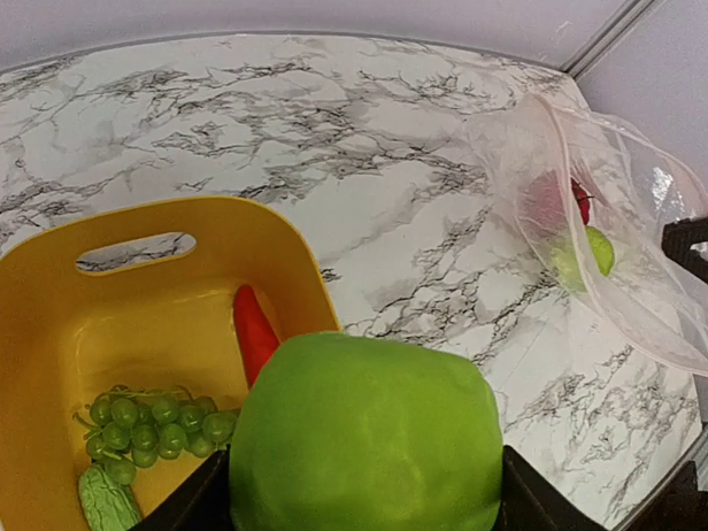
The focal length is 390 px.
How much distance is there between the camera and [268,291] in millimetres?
289

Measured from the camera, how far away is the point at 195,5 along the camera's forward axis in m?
0.364

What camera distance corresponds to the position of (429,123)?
0.434 m

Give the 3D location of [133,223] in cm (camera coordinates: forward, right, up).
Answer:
(19.6, -12.5, 2.4)

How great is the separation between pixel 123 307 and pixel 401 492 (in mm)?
271

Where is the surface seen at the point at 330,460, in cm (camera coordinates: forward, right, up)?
(6.9, -0.5, -3.8)

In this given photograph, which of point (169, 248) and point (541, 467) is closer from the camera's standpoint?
point (169, 248)

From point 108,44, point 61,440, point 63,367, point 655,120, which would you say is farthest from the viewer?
point 655,120

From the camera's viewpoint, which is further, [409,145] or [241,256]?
[409,145]

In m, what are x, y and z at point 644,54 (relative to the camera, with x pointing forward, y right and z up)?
(0.485, 0.514, 0.377)

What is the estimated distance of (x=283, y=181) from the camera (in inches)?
13.87

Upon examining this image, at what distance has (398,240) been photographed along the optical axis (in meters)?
0.366

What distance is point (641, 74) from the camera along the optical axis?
1.643 ft

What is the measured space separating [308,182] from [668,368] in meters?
0.569

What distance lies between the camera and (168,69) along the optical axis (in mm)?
359

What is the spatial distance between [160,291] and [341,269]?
0.154 m

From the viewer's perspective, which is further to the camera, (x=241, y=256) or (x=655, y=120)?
(x=655, y=120)

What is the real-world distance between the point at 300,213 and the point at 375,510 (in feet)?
0.989

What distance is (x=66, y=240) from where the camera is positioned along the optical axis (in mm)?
179

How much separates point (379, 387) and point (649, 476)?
1.837 ft

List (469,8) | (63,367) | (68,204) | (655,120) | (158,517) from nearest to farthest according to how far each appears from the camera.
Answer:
1. (158,517)
2. (63,367)
3. (68,204)
4. (469,8)
5. (655,120)

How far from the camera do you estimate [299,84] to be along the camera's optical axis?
399 mm

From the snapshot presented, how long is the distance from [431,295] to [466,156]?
185 mm
